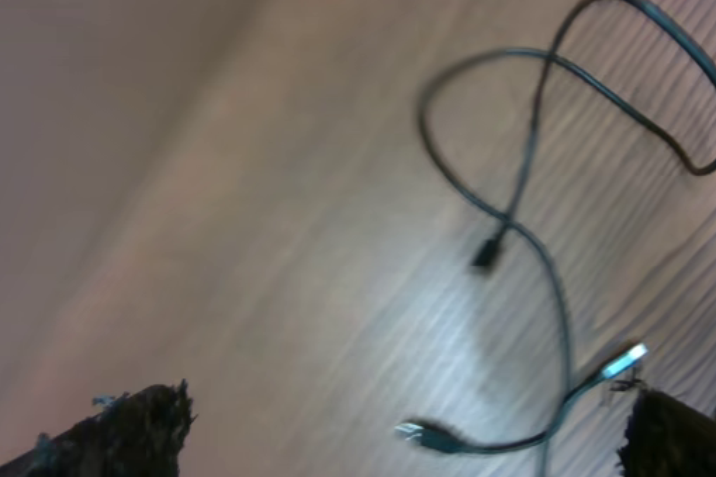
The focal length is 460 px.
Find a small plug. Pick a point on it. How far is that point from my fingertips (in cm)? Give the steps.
Where the fingertips would meet: pixel (411, 414), depth ~ 9.5 cm
Small plug: pixel (424, 434), depth ~ 31.9 cm
Ahead = object depth - fingertip depth = 31.9 - 9.5 = 22.4 cm
Right of the fingertips ~ 0.9 cm
Down from the fingertips ~ 9.6 cm
Straight-line distance = sqrt(ahead**2 + right**2 + down**2) = sqrt(22.4**2 + 0.9**2 + 9.6**2) = 24.4 cm
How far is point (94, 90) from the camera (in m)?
0.34
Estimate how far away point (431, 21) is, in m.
0.36
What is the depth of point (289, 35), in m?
0.39
